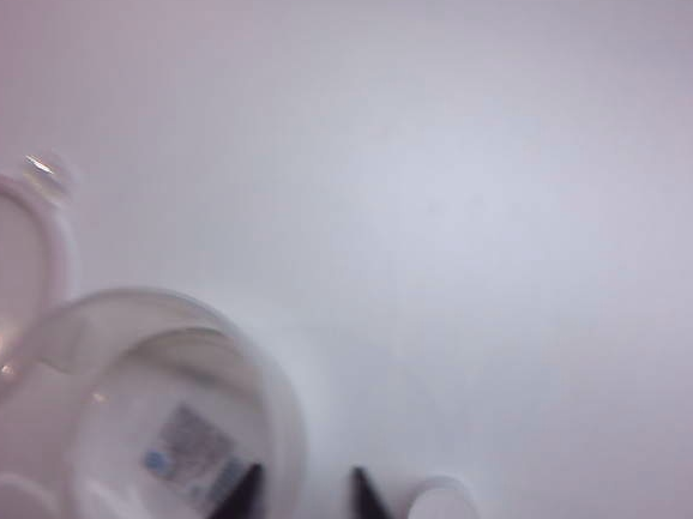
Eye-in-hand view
<question>The surface at x=429, y=399 or the surface at x=85, y=213, farther from camera?</question>
<answer>surface at x=85, y=213</answer>
<question>Q: distance between the surface at x=631, y=49 and the surface at x=369, y=246 in millimeters?</question>
<answer>195</answer>
<question>How far away from the viewer does the surface at x=631, y=49 sit in millimeters?</question>
<answer>324</answer>
<question>depth of the surface at x=303, y=305
I need it in millimeters.</question>
<answer>325</answer>
<question>What distance is the surface at x=332, y=115 from the camera at in millimeters?</question>
<answer>350</answer>
<question>how far is the surface at x=38, y=468 from the surface at x=85, y=213 in real life
I need it in millimeters.</question>
<answer>159</answer>
<question>What depth does the camera see the surface at x=38, y=468 at in millimeters?</question>
<answer>331</answer>
